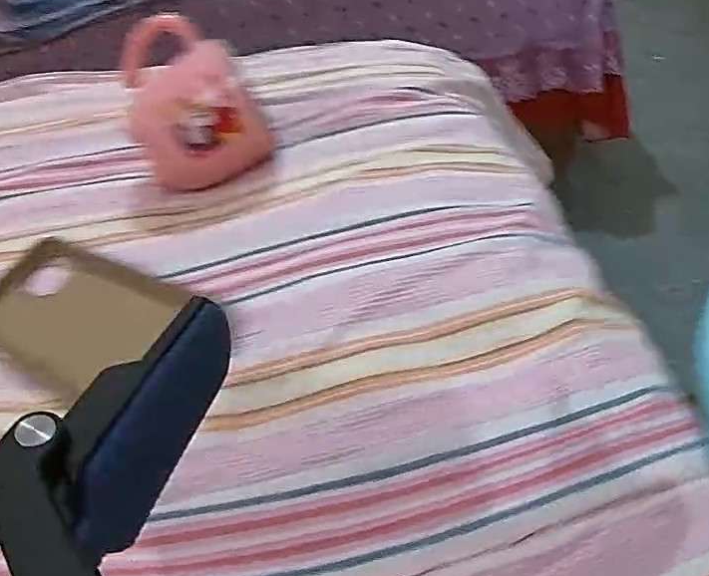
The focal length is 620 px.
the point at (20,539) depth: 6 centimetres.
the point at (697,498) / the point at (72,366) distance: 25 centimetres.
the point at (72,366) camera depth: 26 centimetres.
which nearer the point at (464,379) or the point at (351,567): The point at (351,567).
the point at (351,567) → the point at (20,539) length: 14 centimetres.
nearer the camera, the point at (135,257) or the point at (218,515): The point at (218,515).
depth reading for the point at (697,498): 18 centimetres.
